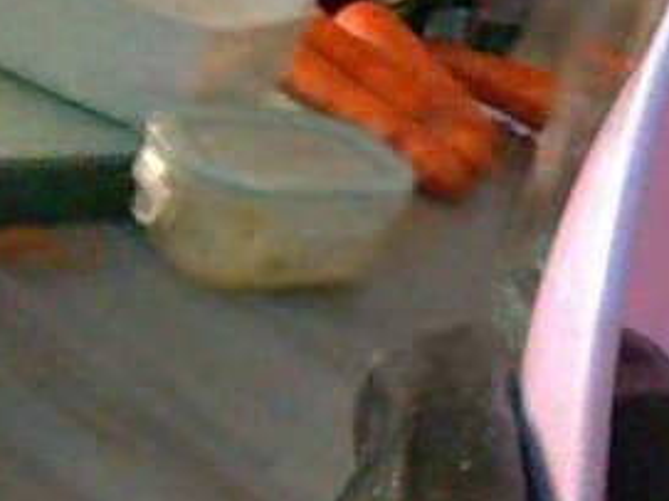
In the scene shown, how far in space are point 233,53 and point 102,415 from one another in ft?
0.492

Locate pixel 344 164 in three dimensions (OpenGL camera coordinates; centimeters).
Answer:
(0.4, 2.8, -33.7)

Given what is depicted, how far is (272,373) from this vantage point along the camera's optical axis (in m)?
0.300

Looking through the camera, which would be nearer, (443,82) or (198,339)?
(198,339)

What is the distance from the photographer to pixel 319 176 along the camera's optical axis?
32.5 cm

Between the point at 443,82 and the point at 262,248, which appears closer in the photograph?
the point at 262,248

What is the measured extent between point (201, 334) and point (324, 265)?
0.045 meters

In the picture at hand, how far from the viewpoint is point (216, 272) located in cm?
33.0

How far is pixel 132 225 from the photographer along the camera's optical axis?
0.355 meters

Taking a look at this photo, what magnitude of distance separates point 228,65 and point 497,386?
0.304m

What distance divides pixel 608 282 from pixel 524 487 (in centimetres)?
1.5

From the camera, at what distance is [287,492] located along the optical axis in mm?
253

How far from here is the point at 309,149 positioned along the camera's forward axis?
0.341 meters

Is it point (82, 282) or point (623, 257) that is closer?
point (623, 257)

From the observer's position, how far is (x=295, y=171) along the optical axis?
1.062 feet

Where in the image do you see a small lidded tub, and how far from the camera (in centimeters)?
(270,196), 31.2 centimeters

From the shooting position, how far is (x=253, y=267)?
1.068 feet

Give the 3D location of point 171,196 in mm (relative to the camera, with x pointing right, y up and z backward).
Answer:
(-50, 16, -327)
